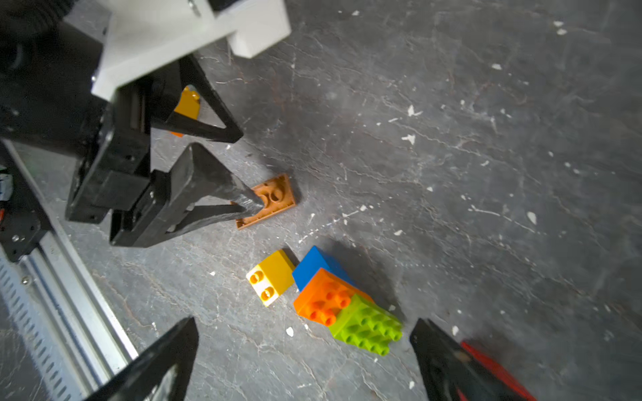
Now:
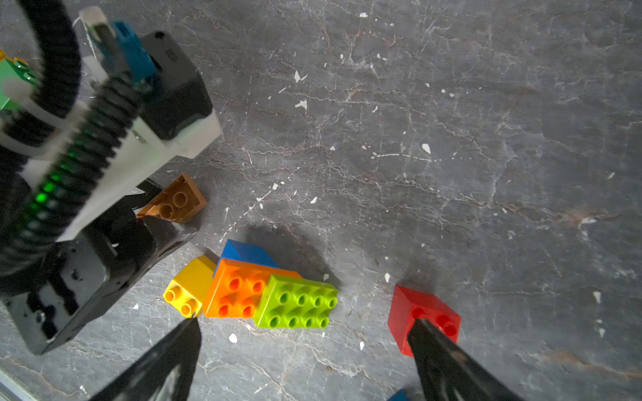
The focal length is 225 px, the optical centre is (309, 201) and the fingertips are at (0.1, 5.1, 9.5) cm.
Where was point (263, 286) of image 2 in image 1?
[347, 303]
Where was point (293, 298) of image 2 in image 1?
[369, 322]
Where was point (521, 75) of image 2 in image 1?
out of view
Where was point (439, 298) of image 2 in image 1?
[505, 371]
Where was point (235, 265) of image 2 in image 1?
[331, 277]
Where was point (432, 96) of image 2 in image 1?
[553, 167]
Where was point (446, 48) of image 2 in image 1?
[583, 121]
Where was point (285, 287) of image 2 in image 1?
[366, 310]
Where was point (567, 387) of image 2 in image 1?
out of view
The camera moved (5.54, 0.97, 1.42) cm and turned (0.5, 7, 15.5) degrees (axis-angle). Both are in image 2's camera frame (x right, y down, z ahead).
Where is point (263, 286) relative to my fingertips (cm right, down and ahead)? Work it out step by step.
Same point in image 1: (347, 303)
Lens distortion: small
Without the rotation = (347, 303) rotated by (-0.5, -7, -15.5) degrees = (345, 293)
Disparity in x = 345 - 263 = 82 px
Pixels from centre = 345 - 309 = 36 px
Depth = (focal length * move right - pixels from centre * move ahead) / disparity = (225 * 5.54 - 36 * 1.42) / 82 = (1246.5 - 51.12) / 82 = 1195.38 / 82 = 14.6 cm
Right of the camera ≈ -3.0 cm
Down from the camera ≈ 5.2 cm
Offset = (right, down, depth) - fingertips = (-3.0, 5.2, 14.6) - (0.1, 5.1, 9.5) = (-3.1, 0.1, 5.1) cm
Between the fingers? no
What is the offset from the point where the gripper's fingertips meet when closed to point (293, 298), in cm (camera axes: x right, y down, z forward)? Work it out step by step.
Same point in image 1: (369, 322)
Lens distortion: small
Without the rotation = (369, 322) rotated by (-0.5, -7, -15.5) degrees = (370, 304)
Disparity in x = 370 - 293 = 77 px
Pixels from centre = 370 - 309 = 61 px
Depth = (focal length * move right - pixels from centre * move ahead) / disparity = (225 * 5.54 - 61 * 1.42) / 77 = (1246.5 - 86.62) / 77 = 1159.88 / 77 = 15.1 cm
Right of the camera ≈ -1.1 cm
Down from the camera ≈ 6.1 cm
Offset = (right, down, depth) - fingertips = (-1.1, 6.1, 15.1) - (0.1, 5.1, 9.5) = (-1.2, 1.0, 5.6) cm
Between the fingers? no
